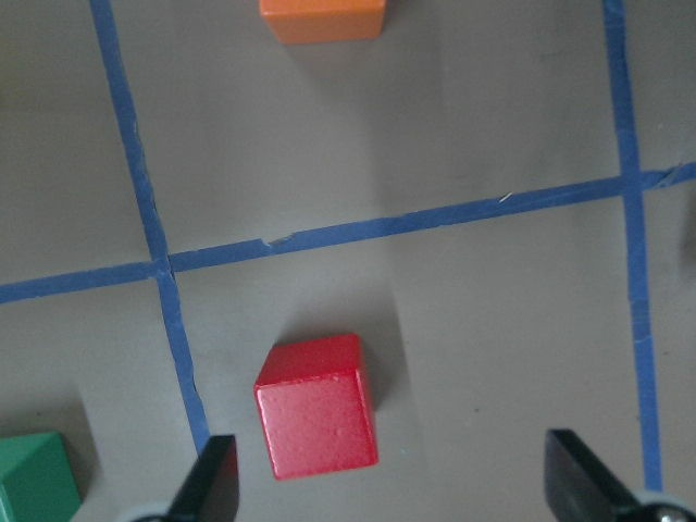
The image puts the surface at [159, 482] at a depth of 28.6 cm.
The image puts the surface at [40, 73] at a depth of 24.6 cm.
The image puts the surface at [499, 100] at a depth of 24.6 cm.
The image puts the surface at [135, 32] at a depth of 24.2 cm.
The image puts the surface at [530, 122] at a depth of 24.8 cm.
